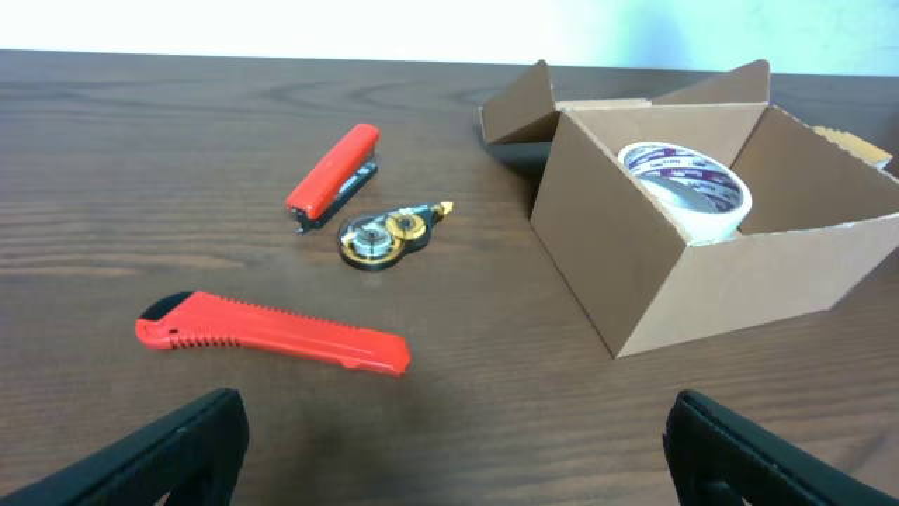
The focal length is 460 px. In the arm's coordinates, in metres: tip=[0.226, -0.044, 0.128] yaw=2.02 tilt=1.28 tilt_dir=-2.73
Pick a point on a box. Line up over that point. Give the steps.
Box: at (669, 290)
Where the gripper would land: below the picture
Offset right in the picture ≈ 0.125 m
Offset up in the picture ≈ 0.116 m
Picture right, in the arm's axes = (cos(yaw), sin(yaw)) = (cos(2.02), sin(2.02)) = (-0.434, 0.901)
Picture up, in the arm's axes = (-sin(yaw), cos(yaw)) = (-0.901, -0.434)
Move = offset right * picture right + offset up * picture up = 0.125 * (-0.434, 0.901) + 0.116 * (-0.901, -0.434) = (-0.159, 0.062) m
Target = tip + move = (0.226, -0.044) + (-0.159, 0.062) = (0.067, 0.018) m
Distance to move = sqrt((-0.159)^2 + 0.062^2) = 0.171 m
Already lined up (within 0.02 m)? 0.171 >= 0.02, so no
